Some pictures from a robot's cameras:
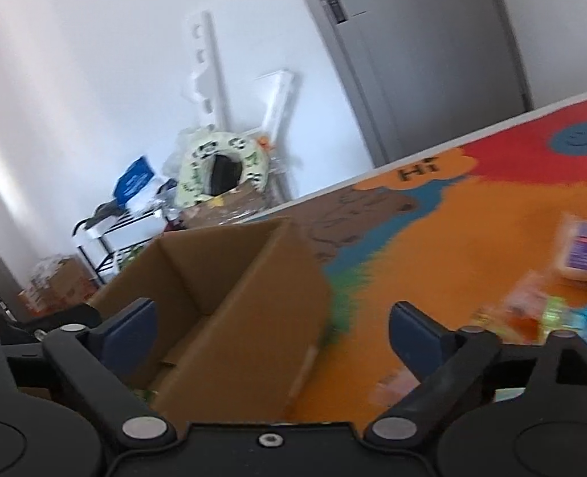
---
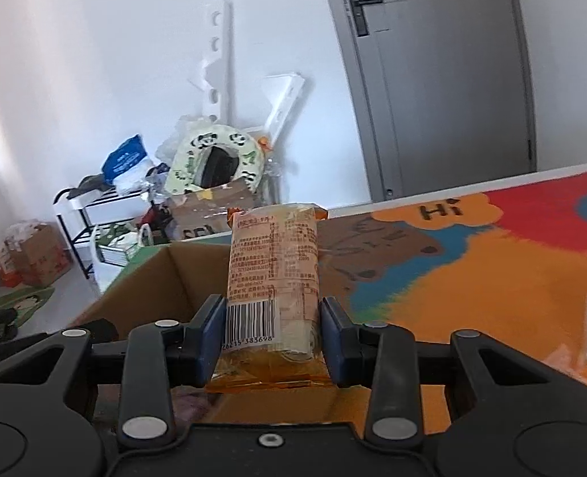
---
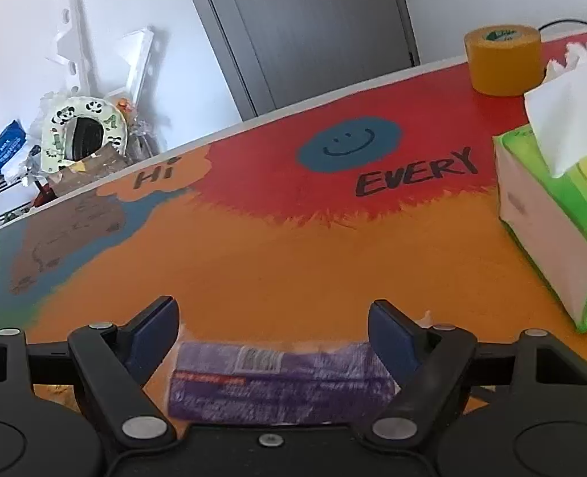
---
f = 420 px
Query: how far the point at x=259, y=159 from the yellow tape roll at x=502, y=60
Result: My estimate is 0.25 meters.
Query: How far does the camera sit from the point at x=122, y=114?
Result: Approximately 1.53 meters.
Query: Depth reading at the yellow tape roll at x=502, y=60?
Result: I'd say 0.33 meters.
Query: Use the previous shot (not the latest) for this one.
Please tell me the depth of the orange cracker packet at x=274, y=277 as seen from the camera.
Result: Roughly 0.14 meters from the viewpoint.
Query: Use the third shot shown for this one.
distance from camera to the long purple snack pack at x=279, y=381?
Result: 0.17 meters from the camera.
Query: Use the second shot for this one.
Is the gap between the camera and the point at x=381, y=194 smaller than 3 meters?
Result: yes
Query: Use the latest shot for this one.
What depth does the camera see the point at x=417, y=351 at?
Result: Looks like 0.09 meters.
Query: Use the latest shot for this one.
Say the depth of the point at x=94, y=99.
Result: Looks like 1.43 meters.
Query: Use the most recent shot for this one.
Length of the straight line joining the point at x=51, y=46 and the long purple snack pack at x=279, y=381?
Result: Just about 1.98 meters.
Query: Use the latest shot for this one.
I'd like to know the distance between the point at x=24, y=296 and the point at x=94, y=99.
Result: It's about 1.33 meters.
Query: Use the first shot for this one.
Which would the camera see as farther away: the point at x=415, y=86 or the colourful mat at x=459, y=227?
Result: The point at x=415, y=86 is further away.
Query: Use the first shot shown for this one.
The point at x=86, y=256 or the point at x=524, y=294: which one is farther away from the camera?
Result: The point at x=86, y=256 is deeper.
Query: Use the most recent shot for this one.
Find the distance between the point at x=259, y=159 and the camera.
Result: Roughly 0.40 meters.
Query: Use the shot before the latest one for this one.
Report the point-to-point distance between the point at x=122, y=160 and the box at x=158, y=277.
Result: It's about 1.82 meters.
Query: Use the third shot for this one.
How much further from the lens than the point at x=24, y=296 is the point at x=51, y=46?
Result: That's about 1.21 meters.
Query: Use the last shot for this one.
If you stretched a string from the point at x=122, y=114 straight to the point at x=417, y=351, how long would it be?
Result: It comes to 1.68 meters.
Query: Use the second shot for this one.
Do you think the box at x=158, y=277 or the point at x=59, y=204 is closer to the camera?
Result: The box at x=158, y=277 is closer.
